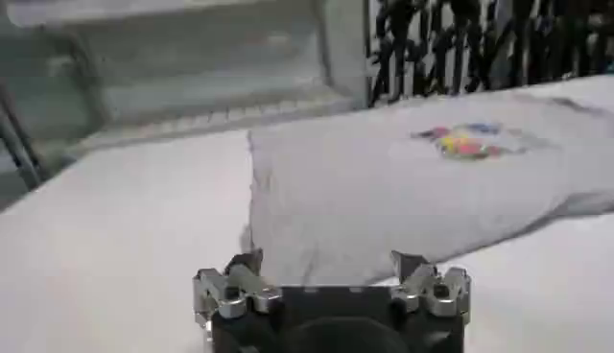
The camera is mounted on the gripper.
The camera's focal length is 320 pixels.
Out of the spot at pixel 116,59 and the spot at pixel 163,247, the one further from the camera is the spot at pixel 116,59.
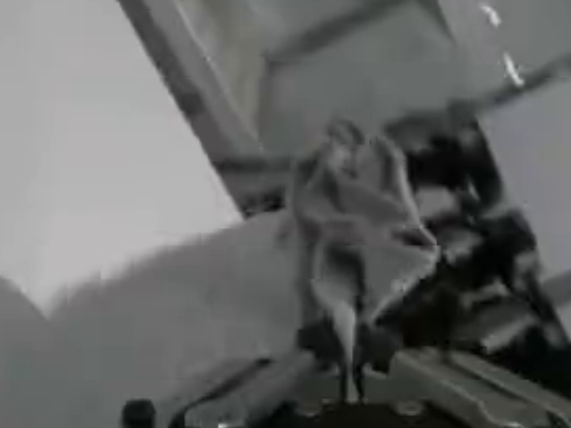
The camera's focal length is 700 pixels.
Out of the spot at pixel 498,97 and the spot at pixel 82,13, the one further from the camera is the spot at pixel 498,97.
